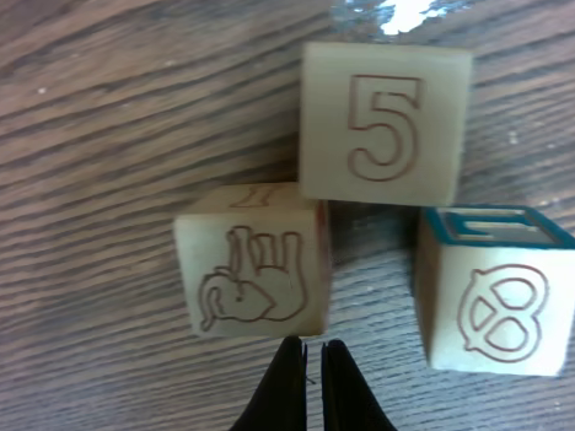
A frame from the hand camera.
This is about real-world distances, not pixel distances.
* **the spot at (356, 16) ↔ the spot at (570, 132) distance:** 0.061 metres
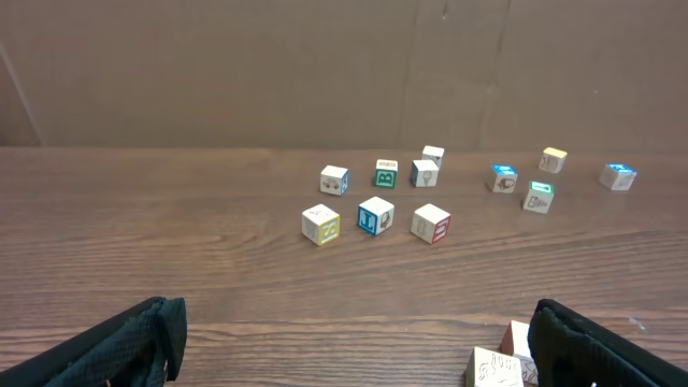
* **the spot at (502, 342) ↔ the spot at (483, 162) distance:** 0.379 metres
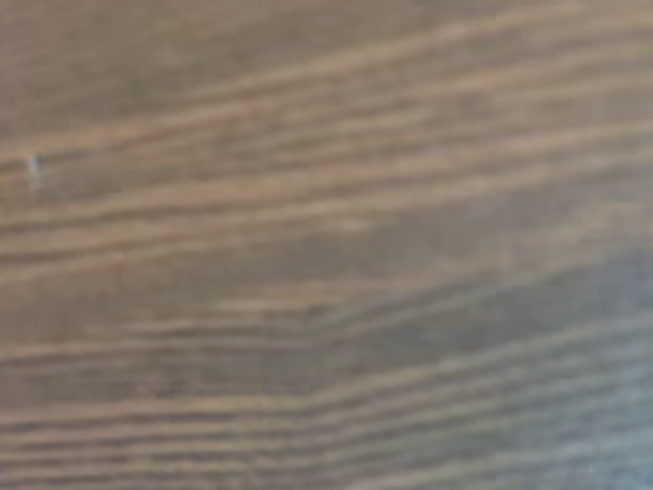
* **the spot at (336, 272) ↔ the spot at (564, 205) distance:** 0.053 metres
